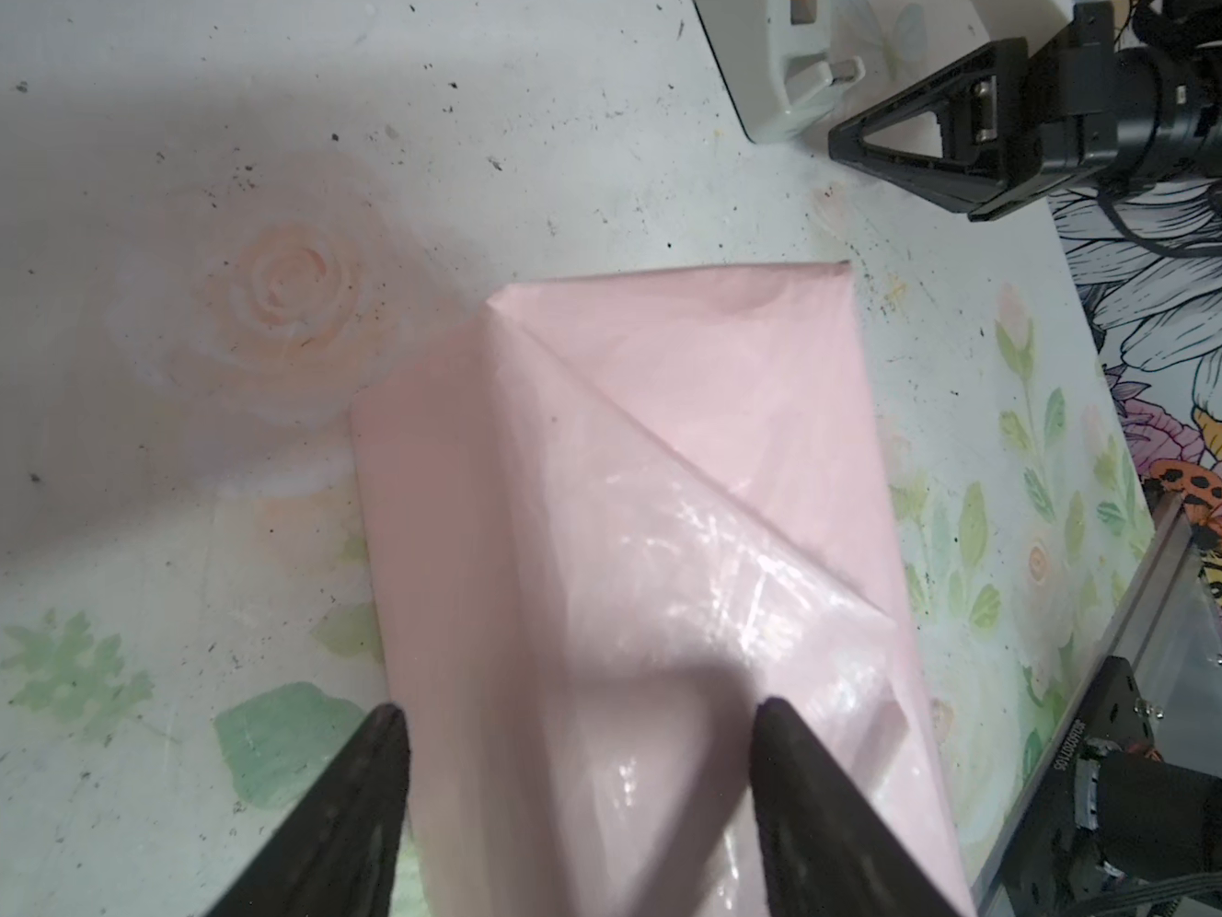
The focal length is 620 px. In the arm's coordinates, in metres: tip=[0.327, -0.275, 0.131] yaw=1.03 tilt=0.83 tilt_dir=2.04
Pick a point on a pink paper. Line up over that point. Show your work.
Pink paper: at (634, 551)
Where the gripper would land: (579, 746)
Offset right in the image ~ 0.000 m
Offset up in the image ~ 0.027 m
Image right, in the arm's axes = (cos(yaw), sin(yaw)) = (cos(1.03), sin(1.03)) = (0.515, 0.857)
Image up, in the arm's axes = (-sin(yaw), cos(yaw)) = (-0.857, 0.515)
Move = offset right * image right + offset up * image up = 0.000 * (0.515, 0.857) + 0.027 * (-0.857, 0.515) = (-0.023, 0.014) m
New position = tip + move = (0.327, -0.275) + (-0.023, 0.014) = (0.304, -0.261) m
Length of the move = sqrt((-0.023)**2 + 0.014**2) = 0.027 m
Already lined up (within 0.02 m)? 0.027 >= 0.02, so no
